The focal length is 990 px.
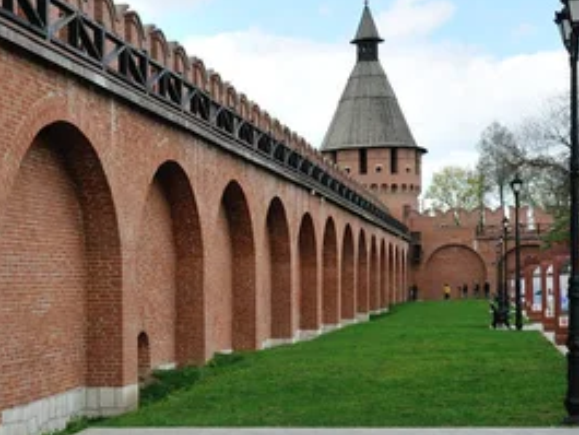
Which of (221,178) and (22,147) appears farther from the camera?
(221,178)

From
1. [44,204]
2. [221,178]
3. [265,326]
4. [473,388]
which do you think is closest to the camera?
[44,204]

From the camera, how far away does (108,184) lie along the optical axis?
13.1 m

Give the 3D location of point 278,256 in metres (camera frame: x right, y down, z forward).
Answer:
(-0.30, 1.04, 26.46)

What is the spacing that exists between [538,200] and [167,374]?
174ft

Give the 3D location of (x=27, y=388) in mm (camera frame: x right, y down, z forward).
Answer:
(-3056, 1992, 11294)

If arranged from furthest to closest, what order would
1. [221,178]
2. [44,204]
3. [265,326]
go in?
[265,326] > [221,178] > [44,204]

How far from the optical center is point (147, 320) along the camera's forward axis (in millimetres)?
16438

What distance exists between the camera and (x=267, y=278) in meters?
25.0

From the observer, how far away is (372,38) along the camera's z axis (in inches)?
2807

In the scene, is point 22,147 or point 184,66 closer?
point 22,147

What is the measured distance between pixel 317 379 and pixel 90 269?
4811mm

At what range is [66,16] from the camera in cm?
1183

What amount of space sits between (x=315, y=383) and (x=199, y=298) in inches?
128

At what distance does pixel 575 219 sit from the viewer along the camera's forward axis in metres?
12.9

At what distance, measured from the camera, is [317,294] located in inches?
1195

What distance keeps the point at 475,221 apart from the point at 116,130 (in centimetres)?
5980

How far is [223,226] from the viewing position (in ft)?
71.1

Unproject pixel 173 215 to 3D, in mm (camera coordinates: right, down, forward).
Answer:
(-2099, -42, 17968)

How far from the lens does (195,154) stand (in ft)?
57.6

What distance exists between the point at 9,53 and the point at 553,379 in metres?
10.5

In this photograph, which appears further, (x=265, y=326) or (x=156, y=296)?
(x=265, y=326)

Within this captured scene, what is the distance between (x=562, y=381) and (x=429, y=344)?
28.4ft
